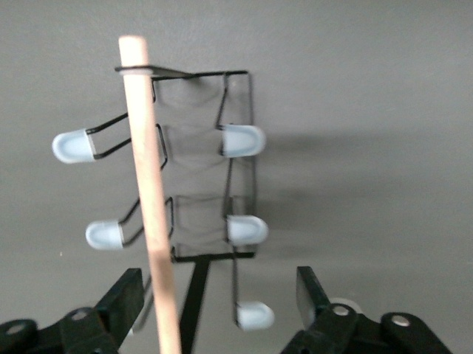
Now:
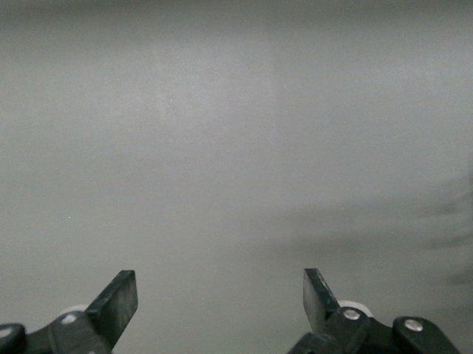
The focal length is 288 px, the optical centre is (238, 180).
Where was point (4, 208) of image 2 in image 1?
out of view
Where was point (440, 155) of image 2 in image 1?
out of view
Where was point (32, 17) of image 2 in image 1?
out of view
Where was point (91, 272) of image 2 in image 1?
hidden
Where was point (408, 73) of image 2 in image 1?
out of view
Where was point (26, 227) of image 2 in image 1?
out of view
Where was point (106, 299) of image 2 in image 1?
on the gripper
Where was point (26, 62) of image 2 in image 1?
out of view
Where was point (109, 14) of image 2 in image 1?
out of view
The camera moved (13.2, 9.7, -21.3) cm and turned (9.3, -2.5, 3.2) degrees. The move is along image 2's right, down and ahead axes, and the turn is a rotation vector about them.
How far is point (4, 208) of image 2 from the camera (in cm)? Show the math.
Same point in image 1: out of view, so can't triangulate
Estimated depth ≈ 58.0 cm
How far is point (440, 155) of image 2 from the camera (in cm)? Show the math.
Same point in image 1: out of view, so can't triangulate
Estimated depth ≈ 53.4 cm
